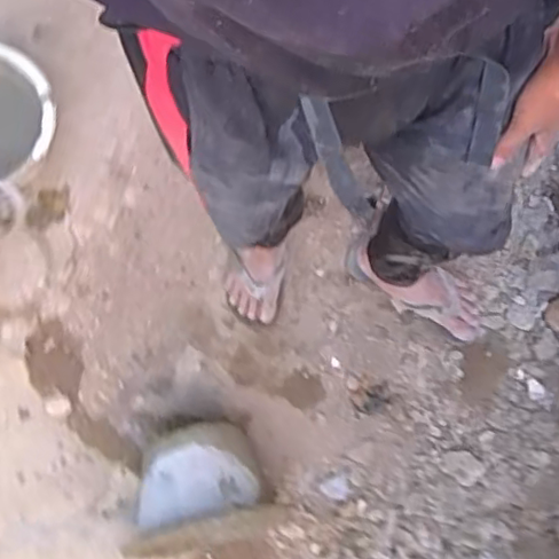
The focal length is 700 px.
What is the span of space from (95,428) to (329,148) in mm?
940

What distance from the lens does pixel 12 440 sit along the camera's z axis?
1291 mm

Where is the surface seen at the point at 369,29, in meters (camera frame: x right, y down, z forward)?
(0.045, -0.123, 0.330)

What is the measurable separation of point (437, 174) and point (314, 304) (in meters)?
0.627

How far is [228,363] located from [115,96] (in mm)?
545

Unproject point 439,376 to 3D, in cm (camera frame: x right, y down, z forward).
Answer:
(28.7, 16.8, 123.5)

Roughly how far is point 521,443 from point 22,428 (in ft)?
2.843

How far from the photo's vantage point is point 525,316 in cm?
124.6

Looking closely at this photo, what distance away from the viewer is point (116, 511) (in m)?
1.282

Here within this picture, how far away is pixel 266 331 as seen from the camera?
49.50 inches

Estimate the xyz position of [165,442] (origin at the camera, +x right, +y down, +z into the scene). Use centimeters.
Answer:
(-17.4, 25.2, 114.0)

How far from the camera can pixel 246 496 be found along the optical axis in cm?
112.0

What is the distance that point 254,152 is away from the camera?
575 mm

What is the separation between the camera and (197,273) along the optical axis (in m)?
1.306

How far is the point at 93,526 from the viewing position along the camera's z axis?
1.279 m

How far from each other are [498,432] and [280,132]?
31.82 inches

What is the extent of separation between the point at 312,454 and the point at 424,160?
72.0cm

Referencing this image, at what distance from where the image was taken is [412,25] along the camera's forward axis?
13.53 inches
